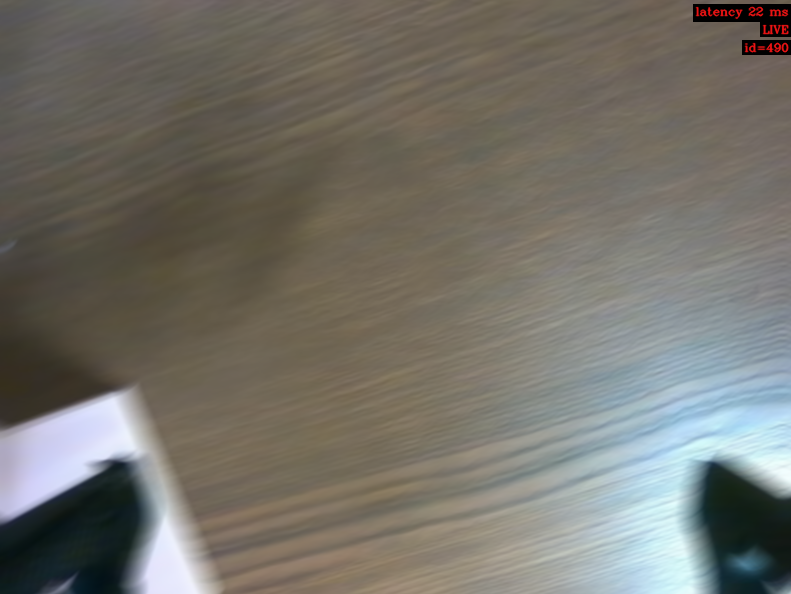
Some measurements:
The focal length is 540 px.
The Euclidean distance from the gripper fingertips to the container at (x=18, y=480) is 225mm.
